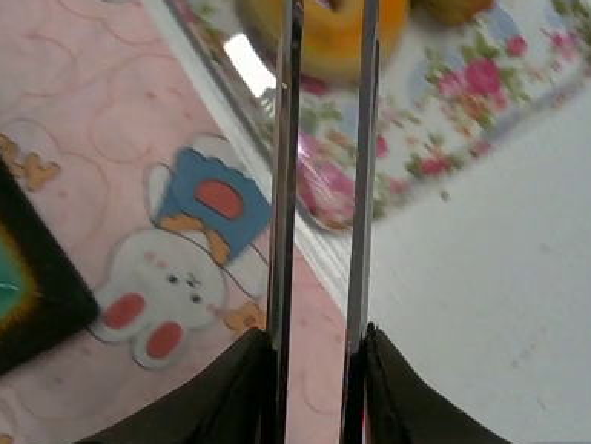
Operator: Estimate how far from the lens the surface at (69, 430) is.
Robot: 318 millimeters
Operator: What's the camera depth reading for the surface at (29, 77)?
Robot: 333 millimeters
Operator: Guess how far the surface at (344, 272) is from the lens.
Robot: 346 millimeters
